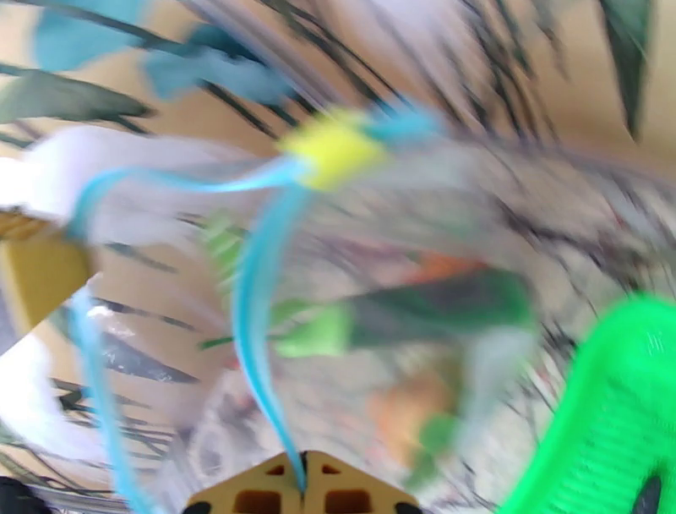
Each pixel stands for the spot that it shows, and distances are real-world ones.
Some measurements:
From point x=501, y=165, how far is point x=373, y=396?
0.320 meters
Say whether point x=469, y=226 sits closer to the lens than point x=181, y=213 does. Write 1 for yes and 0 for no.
1
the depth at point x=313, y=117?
0.571 meters
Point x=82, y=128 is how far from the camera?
0.360 meters
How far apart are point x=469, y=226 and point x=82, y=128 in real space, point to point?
0.503 meters
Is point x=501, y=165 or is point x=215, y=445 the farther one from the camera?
point x=215, y=445
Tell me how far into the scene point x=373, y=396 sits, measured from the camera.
0.407 meters
